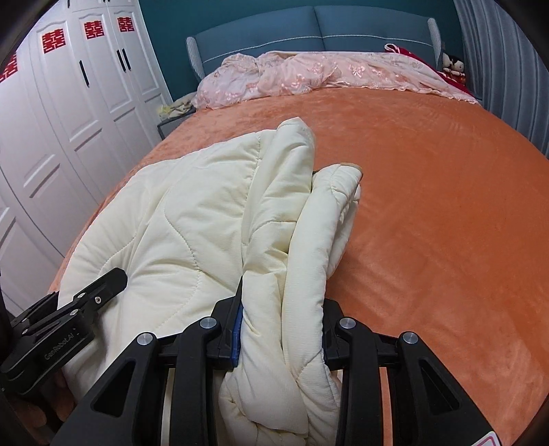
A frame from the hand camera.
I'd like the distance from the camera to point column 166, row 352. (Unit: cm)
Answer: ~6.2 centimetres
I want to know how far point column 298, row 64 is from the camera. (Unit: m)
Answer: ~0.892 metres
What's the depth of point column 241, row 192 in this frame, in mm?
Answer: ~135 millimetres
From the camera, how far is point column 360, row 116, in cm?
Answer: ~51.7 centimetres
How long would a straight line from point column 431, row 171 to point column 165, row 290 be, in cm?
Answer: ~40.8 centimetres
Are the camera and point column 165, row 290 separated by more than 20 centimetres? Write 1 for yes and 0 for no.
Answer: 0
